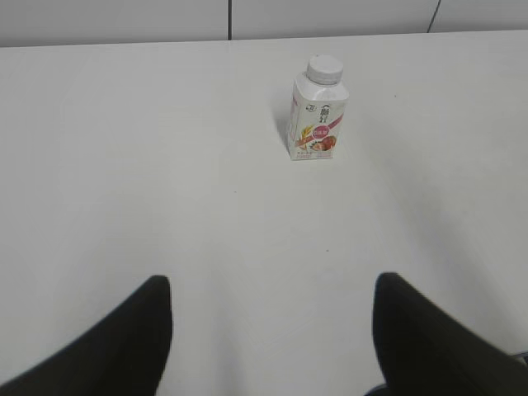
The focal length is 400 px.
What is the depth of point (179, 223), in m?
0.416
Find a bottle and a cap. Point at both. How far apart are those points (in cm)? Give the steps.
Bottle: pixel (319, 91), depth ≈ 42.1 cm
Cap: pixel (325, 69), depth ≈ 41.2 cm
Offset across the image ≈ 2.0 cm
Depth offset = 42.1 - 41.2 = 0.9 cm
Distance = √(offset across the image² + depth offset²) = √(2.0² + 0.9²) = 2.2 cm
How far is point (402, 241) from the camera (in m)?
0.415
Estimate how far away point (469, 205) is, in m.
0.449
